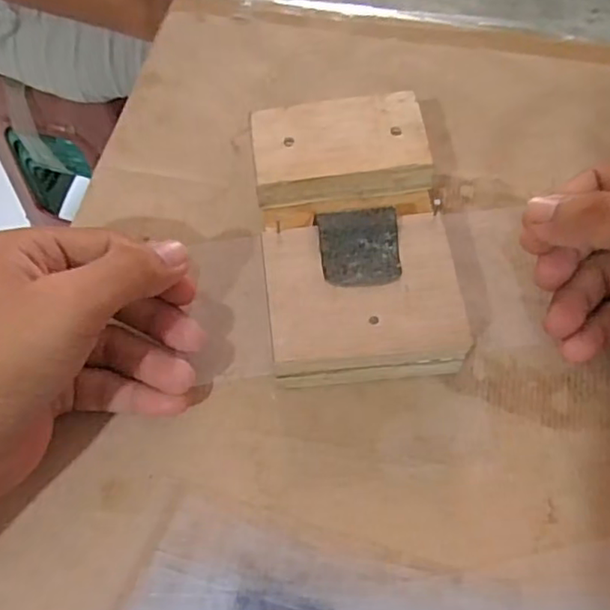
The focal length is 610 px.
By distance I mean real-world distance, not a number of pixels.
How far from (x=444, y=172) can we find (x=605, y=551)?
0.185m

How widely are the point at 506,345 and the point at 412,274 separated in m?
0.059

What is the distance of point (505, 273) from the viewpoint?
282 millimetres

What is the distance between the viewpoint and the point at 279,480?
0.246 meters

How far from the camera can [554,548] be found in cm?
23.1

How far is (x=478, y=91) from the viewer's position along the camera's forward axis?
334 millimetres

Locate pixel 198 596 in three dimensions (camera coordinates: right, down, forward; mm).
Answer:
(-40, 108, 226)

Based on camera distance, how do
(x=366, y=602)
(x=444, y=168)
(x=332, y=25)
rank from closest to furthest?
(x=366, y=602), (x=444, y=168), (x=332, y=25)

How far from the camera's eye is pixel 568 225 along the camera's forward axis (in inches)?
9.08

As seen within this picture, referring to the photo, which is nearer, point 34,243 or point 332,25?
point 34,243

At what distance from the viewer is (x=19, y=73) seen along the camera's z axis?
80.9 centimetres

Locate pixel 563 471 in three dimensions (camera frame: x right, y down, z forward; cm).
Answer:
(10.4, 6.7, 24.4)

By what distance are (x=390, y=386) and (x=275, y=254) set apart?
0.075m

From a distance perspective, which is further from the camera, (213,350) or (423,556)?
(213,350)

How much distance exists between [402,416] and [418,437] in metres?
0.011

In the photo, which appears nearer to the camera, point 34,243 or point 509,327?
point 34,243

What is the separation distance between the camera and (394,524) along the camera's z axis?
0.776 feet

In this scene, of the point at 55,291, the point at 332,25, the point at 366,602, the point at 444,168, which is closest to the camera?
the point at 55,291

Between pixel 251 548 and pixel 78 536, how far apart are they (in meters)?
0.068

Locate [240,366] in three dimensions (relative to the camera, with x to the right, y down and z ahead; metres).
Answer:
(-0.029, 0.027, 0.268)

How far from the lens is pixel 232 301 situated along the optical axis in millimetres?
281

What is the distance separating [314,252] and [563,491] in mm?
138

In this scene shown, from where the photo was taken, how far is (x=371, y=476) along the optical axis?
246mm
